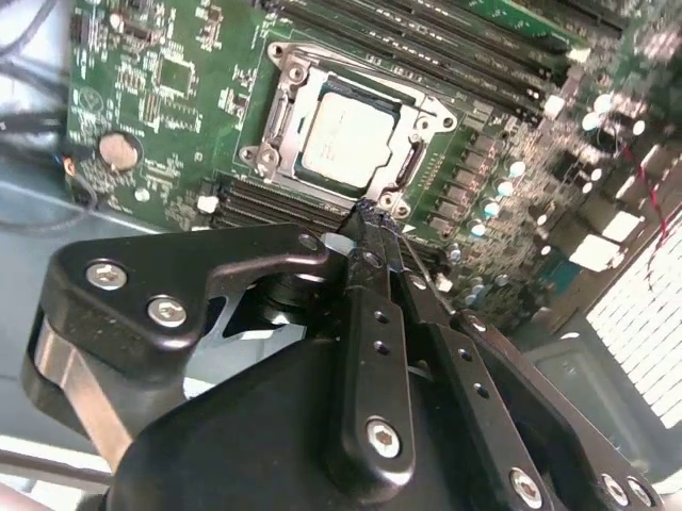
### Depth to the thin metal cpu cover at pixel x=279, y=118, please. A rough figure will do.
22 centimeters

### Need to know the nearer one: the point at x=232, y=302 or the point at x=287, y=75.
the point at x=232, y=302

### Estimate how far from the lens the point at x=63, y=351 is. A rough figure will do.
7 centimeters

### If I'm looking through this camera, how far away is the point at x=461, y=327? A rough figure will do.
11 centimeters

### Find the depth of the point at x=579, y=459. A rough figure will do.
8 centimeters

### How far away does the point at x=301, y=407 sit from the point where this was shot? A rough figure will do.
7 centimeters

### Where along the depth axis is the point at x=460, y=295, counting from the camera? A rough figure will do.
28 centimeters

